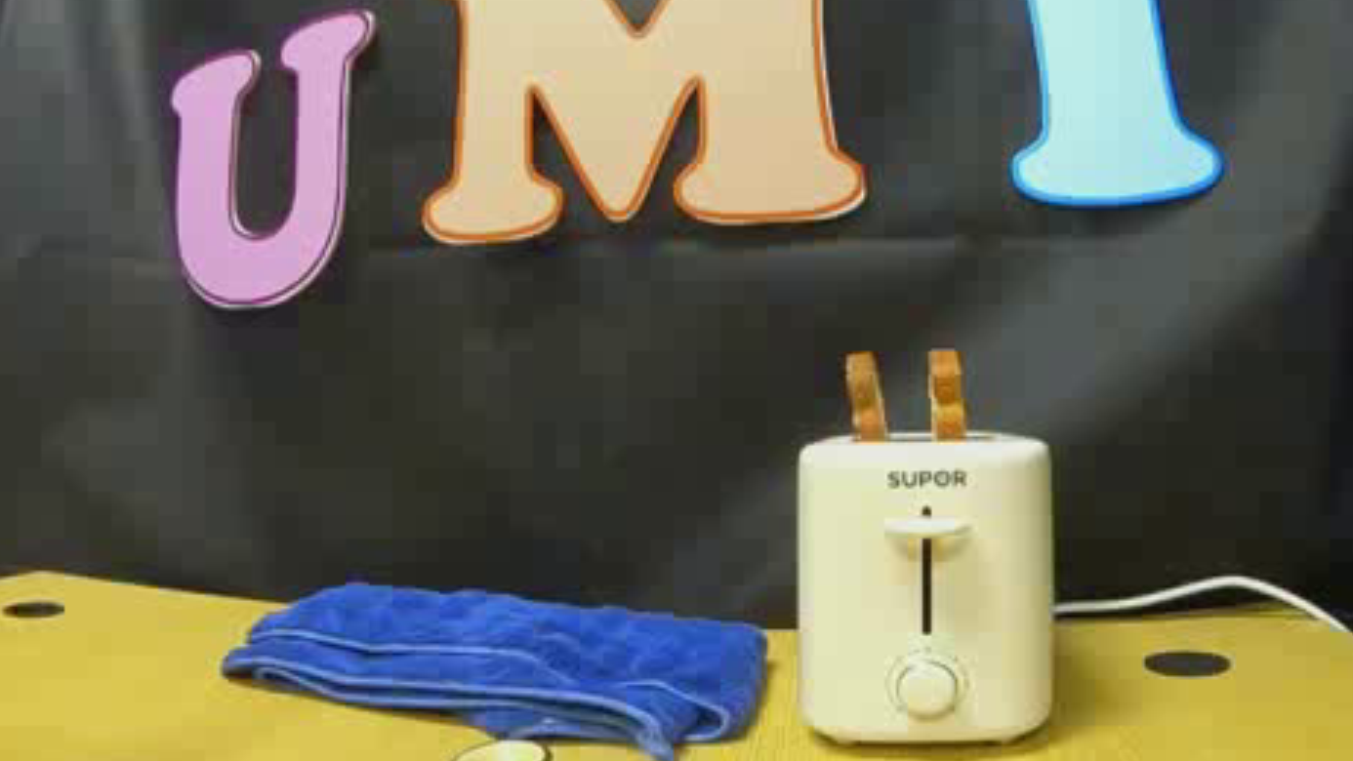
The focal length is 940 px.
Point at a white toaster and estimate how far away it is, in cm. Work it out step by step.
Pixel: (923, 510)
Edge pixels: (798, 588), (1052, 588)
Size in pixels = 1052 − 798 = 254 px
Real size ≈ 13.0 cm
Depth = focal length × real size ÷ size in pixels = 940 × 13.0 ÷ 254 = 48.1 cm
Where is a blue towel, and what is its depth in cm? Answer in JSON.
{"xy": [546, 671], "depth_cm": 49.8}
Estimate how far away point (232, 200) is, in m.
0.832
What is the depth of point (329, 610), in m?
0.563
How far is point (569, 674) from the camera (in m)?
0.506
